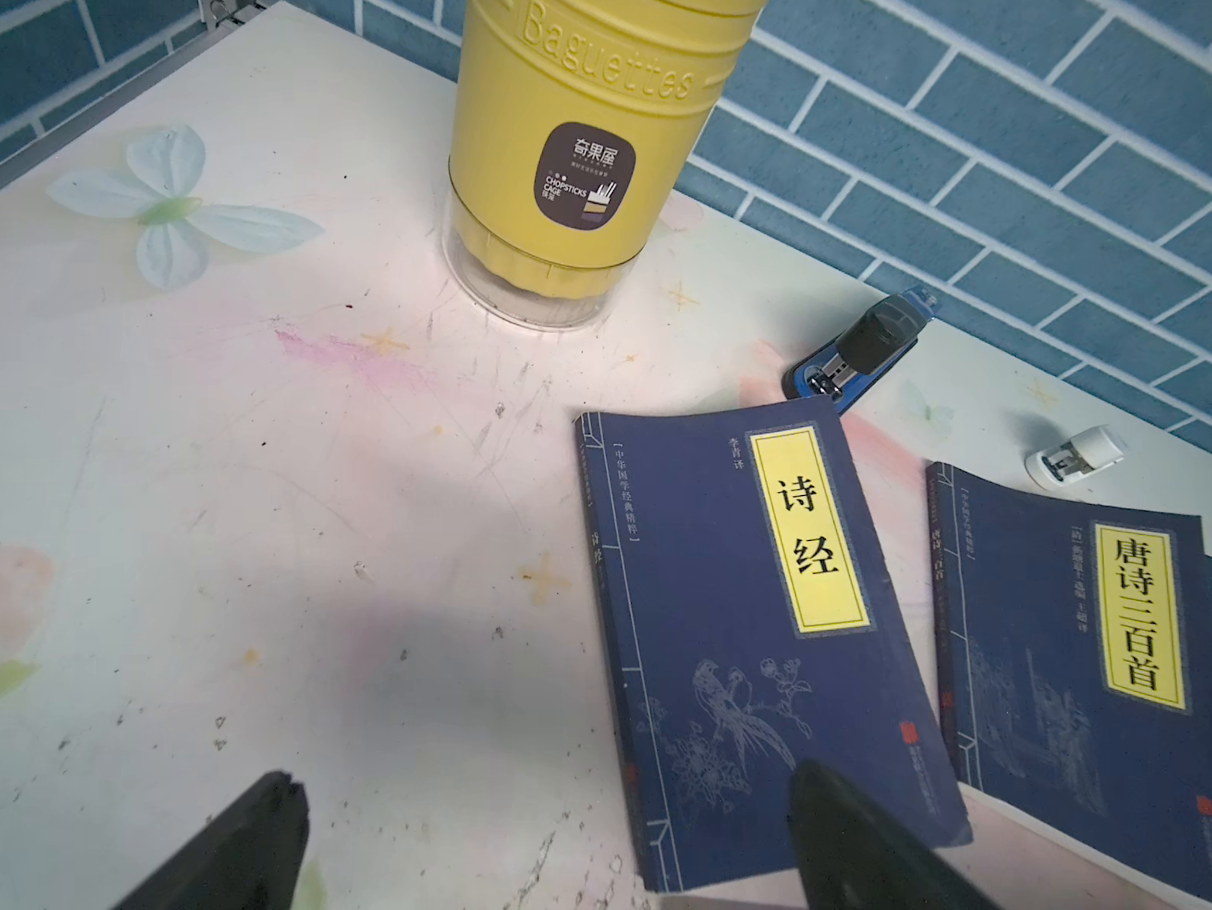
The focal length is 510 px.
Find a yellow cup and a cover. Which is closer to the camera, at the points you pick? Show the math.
Yellow cup: at (590, 75), depth ≈ 18.1 cm
Cover: at (763, 670), depth ≈ 21.4 cm
Compare the depths: 18.1 < 21.4
Answer: yellow cup
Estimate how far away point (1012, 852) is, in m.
0.22
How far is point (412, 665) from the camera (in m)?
0.19
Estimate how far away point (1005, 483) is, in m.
0.34
